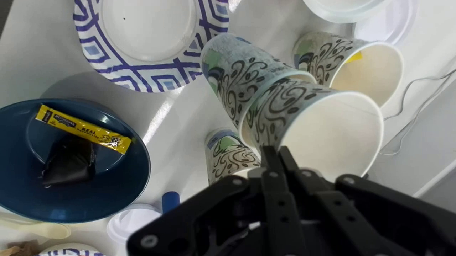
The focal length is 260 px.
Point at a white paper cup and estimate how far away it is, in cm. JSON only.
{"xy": [312, 118], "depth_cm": 21.1}
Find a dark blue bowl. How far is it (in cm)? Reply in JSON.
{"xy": [84, 202], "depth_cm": 35.0}
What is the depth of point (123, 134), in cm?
35.2
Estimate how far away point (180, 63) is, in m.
0.315
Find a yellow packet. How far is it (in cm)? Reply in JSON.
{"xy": [67, 123], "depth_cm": 32.1}
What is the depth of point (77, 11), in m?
0.248
